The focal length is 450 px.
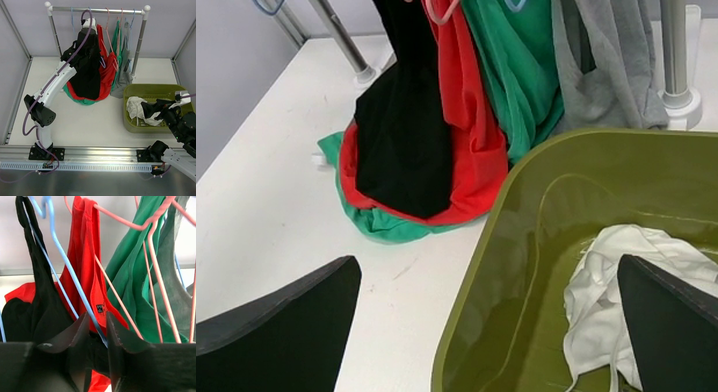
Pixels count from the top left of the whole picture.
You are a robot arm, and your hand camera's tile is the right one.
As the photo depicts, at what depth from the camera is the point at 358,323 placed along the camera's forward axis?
54.4 cm

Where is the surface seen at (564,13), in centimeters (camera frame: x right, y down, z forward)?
(9.7, -16.4, 40.6)

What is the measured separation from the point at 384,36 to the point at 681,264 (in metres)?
0.740

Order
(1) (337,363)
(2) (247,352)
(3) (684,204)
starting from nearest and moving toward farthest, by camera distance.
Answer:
(2) (247,352)
(1) (337,363)
(3) (684,204)

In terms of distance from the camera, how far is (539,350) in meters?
0.422

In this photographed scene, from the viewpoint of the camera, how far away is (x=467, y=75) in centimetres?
41.7

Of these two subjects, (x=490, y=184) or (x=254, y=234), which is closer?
(x=490, y=184)

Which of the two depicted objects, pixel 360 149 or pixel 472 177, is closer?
pixel 472 177

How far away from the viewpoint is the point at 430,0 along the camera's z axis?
0.341 metres

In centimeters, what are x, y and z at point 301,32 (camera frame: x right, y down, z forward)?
(-35.0, -36.5, 106.1)

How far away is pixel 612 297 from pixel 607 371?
2.66 inches

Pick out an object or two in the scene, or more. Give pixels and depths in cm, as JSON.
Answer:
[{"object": "basket", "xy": [455, 326], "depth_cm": 30.9}]

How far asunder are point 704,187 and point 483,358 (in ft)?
0.768

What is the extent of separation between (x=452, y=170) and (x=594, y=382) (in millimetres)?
291

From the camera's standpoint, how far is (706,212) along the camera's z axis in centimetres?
39.4

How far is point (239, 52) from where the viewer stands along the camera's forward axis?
0.964 metres

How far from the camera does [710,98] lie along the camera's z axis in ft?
1.808

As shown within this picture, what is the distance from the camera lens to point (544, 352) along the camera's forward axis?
41.9cm
